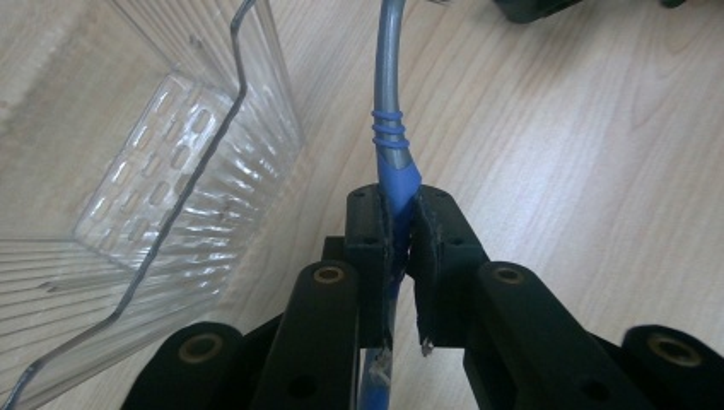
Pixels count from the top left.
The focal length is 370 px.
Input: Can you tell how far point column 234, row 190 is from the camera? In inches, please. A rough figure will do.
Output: 5 in
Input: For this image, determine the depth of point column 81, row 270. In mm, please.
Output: 174 mm
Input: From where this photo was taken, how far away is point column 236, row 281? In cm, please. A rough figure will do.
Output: 17 cm
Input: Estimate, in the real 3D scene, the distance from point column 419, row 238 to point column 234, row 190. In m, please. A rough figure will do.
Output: 0.06 m
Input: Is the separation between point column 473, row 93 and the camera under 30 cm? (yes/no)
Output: yes
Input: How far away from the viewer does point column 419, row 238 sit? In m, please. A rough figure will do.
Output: 0.09 m
